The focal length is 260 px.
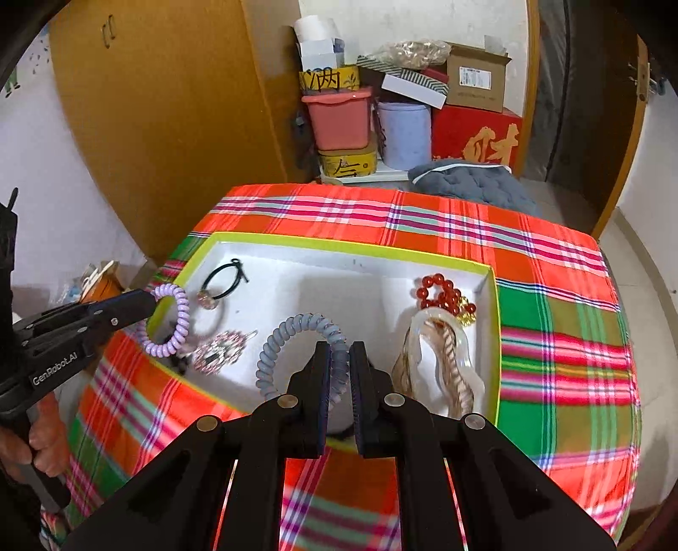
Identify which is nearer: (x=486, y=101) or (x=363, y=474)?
(x=363, y=474)

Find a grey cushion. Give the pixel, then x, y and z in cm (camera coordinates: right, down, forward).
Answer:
[470,182], at (40.1, -30.8, 67.3)

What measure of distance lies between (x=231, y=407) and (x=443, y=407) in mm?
148

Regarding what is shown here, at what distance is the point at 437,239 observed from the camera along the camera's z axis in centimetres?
25.7

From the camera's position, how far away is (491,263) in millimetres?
230

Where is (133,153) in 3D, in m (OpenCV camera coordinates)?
(-0.657, -0.423, 0.566)

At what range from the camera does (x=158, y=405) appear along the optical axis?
0.573 feet

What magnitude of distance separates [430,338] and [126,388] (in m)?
0.292

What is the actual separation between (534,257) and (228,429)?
0.308 meters

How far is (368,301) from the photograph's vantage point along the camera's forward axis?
219 mm

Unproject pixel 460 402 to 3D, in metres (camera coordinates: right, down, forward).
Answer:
(0.070, 0.067, 0.125)

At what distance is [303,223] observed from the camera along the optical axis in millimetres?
302

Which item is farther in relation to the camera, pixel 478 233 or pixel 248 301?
pixel 478 233

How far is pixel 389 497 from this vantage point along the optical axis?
12.4 centimetres

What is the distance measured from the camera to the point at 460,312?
18.9cm

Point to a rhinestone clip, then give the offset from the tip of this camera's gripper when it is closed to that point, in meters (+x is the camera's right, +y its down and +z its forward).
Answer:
(220, 352), offset (-0.101, 0.021, 0.073)

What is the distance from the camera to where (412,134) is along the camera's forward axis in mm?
768

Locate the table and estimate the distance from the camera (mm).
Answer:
(550, 296), 193 mm

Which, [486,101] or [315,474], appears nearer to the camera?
[315,474]

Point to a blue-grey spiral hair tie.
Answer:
[284,335]

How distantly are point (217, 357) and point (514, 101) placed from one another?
1.295 metres

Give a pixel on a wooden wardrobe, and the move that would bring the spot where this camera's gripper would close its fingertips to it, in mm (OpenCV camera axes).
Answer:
(169, 127), offset (-468, -474, 384)

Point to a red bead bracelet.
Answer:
[436,292]
